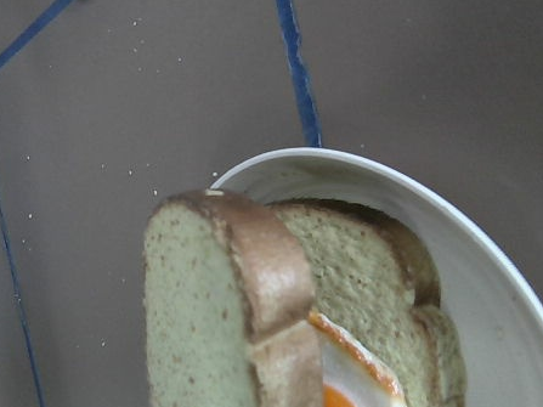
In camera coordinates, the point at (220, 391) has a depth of 14.9 centimeters.
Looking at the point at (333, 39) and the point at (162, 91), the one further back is the point at (162, 91).
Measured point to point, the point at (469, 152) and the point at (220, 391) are 12.0 centimeters apart.
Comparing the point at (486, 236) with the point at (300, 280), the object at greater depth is the point at (486, 236).
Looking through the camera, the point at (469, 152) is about 20.4 centimeters away.
